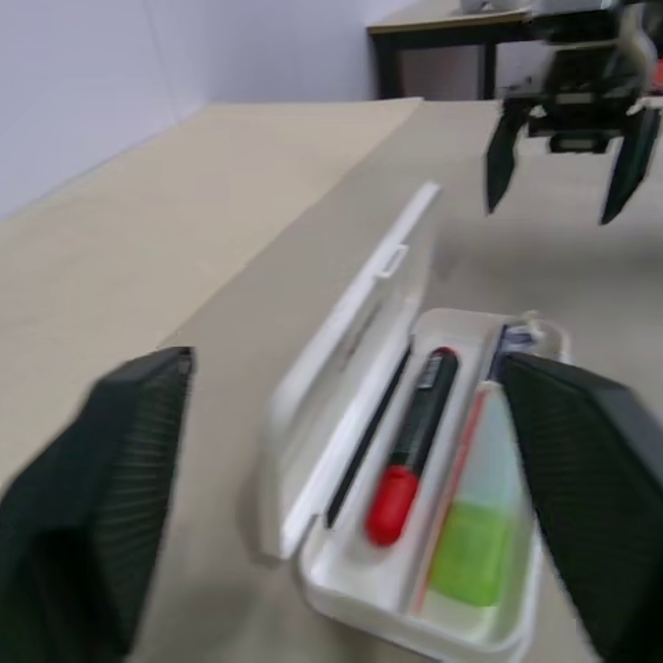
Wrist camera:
The real width of the red marker is roughly 1.5 centimetres.
As the crow flies, the red marker @ (391, 504) to the green highlighter @ (468, 565) is 3.8 centimetres.
From the look of it, the red marker is 22.7 centimetres from the camera.
The camera is separated from the case by 23.1 centimetres.
